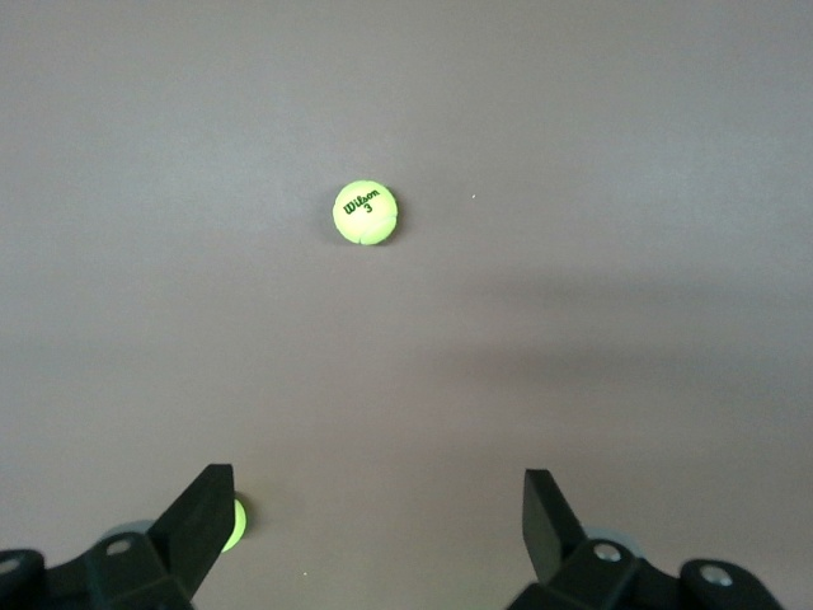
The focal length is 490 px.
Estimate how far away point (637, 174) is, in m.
0.557
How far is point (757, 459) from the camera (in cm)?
61.3
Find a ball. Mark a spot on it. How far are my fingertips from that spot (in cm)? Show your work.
Where the fingertips would meet: at (379, 496), depth ≈ 16.4 cm
Ball: at (365, 209), depth ≈ 50.9 cm
Ahead = object depth - fingertip depth = 50.9 - 16.4 = 34.5 cm
Right of the fingertips ≈ -3.6 cm
Down from the fingertips ≈ -16.7 cm
Total distance = √(ahead² + right² + down²) = √(34.5² + (-3.6)² + (-16.7)²) = 38.5 cm
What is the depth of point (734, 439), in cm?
60.9
